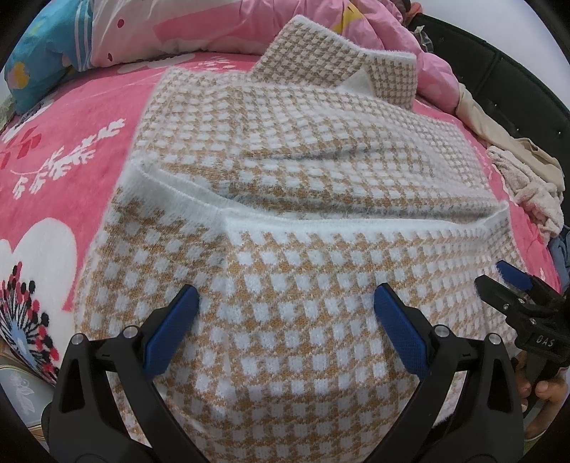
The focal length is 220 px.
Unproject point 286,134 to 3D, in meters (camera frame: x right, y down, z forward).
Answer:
(0.000, -0.070, 0.149)

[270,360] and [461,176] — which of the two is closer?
[270,360]

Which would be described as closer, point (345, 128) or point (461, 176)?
point (345, 128)

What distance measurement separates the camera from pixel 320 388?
88 millimetres

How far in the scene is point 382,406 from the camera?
3.31 inches

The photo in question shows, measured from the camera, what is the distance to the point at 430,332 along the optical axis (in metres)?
0.06

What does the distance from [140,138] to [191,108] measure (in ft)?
0.16

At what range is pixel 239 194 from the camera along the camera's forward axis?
121 millimetres

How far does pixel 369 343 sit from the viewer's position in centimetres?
9.9

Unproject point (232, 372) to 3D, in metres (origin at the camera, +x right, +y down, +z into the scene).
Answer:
(-0.026, 0.068, 0.088)

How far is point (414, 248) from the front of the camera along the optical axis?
12.1 centimetres

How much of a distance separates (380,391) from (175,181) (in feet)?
0.53

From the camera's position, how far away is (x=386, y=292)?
97 millimetres

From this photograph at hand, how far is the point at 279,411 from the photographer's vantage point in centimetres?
8.2

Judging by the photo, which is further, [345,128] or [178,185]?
[345,128]

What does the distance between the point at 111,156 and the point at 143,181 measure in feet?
0.37

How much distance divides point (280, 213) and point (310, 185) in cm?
2.4

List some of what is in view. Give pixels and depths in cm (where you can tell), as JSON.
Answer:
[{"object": "fuzzy white hem band", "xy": [320, 221]}, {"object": "pink flowered bedsheet", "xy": [71, 142]}, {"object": "blue-and-pink pillow", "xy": [36, 64]}, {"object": "pink quilt", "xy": [392, 28]}, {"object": "tan-and-white checked knit sweater", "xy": [303, 142], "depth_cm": 14.6}, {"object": "collar", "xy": [320, 53], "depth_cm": 21.1}]
